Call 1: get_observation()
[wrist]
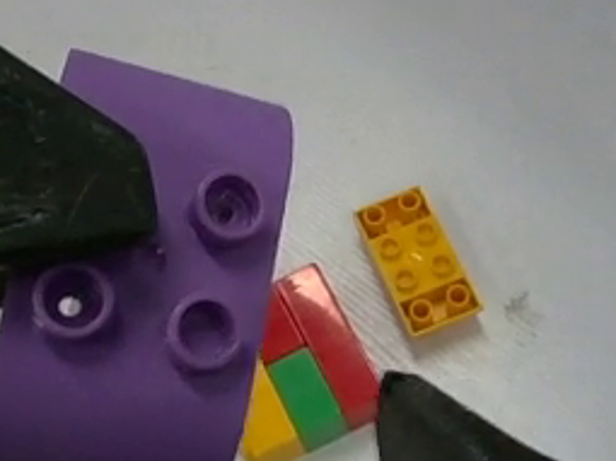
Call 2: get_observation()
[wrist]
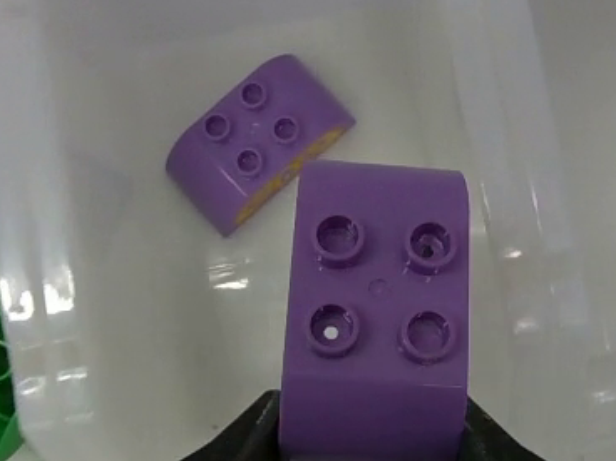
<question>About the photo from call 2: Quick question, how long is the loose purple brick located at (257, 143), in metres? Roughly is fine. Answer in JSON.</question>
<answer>{"value_m": 0.06}</answer>
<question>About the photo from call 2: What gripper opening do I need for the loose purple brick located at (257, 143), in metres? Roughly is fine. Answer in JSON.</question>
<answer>{"value_m": 0.03}</answer>
